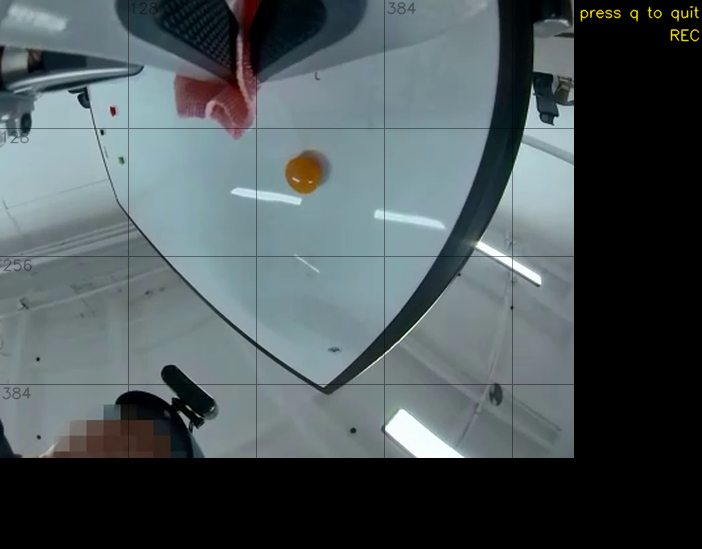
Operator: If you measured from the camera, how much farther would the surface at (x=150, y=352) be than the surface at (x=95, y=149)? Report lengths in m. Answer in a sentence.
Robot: Taking the surface at (x=95, y=149) as the reference, the surface at (x=150, y=352) is farther away by 0.336 m.
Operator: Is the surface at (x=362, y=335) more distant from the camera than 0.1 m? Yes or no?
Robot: Yes.
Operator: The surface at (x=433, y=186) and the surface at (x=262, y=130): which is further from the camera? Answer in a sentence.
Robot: Measured from the camera, the farther of the surface at (x=433, y=186) and the surface at (x=262, y=130) is the surface at (x=262, y=130).
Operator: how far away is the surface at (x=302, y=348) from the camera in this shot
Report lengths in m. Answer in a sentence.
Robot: The distance between the lens and the surface at (x=302, y=348) is 0.335 m.
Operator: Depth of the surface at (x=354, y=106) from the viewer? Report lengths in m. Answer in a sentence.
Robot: The surface at (x=354, y=106) sits 0.116 m from the camera.
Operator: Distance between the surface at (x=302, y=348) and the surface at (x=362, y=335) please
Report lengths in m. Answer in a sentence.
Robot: The surface at (x=362, y=335) lies at a distance from the surface at (x=302, y=348) of about 0.141 m.
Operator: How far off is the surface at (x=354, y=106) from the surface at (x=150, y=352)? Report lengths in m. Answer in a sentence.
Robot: As the crow flies, the surface at (x=150, y=352) to the surface at (x=354, y=106) is 2.807 m.
